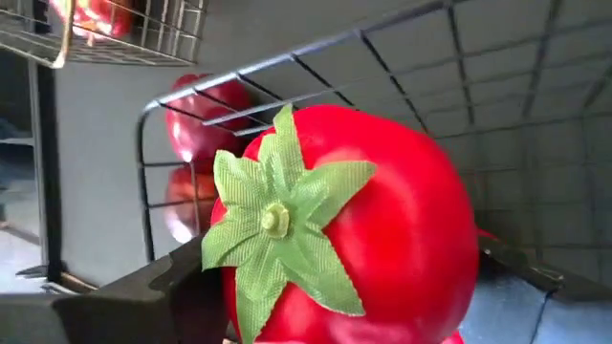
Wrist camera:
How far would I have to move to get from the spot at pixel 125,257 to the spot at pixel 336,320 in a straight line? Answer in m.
approx. 0.434 m
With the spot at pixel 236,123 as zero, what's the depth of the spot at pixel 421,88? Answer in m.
approx. -0.050 m
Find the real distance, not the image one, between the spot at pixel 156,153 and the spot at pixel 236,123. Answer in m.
approx. 0.155 m
